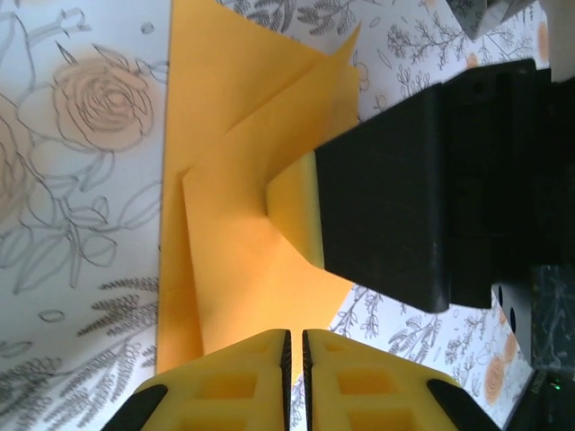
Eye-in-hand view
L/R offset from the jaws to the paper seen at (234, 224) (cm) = left 2.3
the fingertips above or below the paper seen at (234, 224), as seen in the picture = below
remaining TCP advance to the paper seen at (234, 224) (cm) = 4.4
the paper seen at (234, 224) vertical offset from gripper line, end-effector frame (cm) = up 1.3
